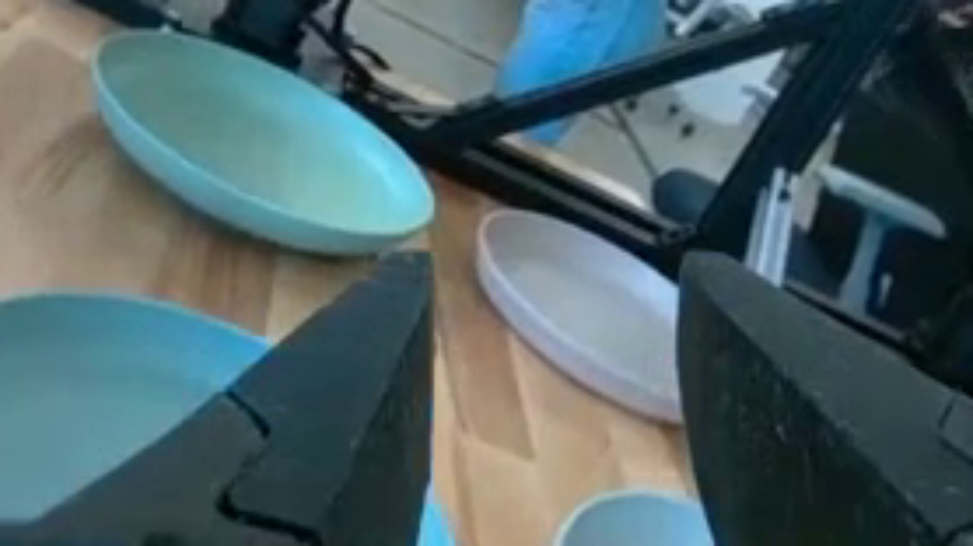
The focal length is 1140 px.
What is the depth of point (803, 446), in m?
0.076
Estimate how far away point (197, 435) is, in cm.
6.9
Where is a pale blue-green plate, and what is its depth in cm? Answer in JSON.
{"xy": [257, 148], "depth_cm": 65.1}
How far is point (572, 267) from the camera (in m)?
0.731
